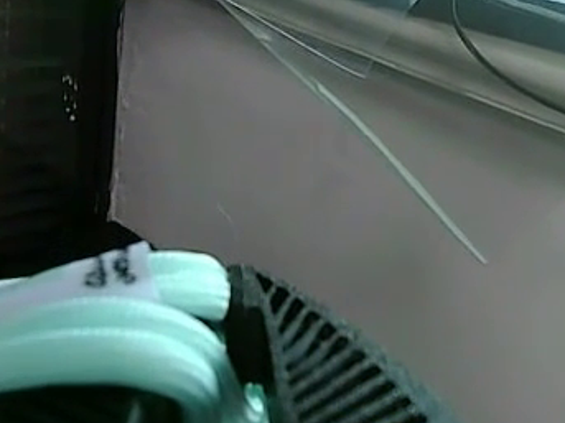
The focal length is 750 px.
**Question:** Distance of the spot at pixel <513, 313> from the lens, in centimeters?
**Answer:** 44.3 centimeters

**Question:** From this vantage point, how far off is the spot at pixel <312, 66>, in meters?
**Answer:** 0.461 meters

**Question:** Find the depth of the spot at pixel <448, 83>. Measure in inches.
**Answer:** 15.5 inches

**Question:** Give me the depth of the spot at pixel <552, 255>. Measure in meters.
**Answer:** 0.409 meters

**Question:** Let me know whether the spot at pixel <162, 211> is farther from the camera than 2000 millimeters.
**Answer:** no

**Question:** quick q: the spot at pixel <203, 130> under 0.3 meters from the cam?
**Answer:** no

